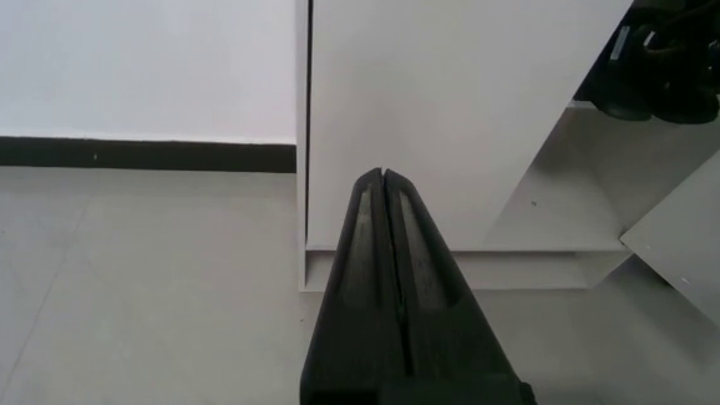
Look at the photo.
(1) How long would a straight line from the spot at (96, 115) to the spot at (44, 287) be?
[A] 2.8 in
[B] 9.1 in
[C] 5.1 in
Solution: B
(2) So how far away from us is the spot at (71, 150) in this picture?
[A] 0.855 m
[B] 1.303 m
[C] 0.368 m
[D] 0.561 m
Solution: D
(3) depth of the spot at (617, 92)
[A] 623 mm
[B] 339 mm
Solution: B
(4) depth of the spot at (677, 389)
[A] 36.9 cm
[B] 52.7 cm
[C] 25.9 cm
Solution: B
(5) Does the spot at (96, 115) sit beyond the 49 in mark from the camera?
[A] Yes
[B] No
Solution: B
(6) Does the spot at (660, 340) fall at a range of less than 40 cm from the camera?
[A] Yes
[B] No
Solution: B
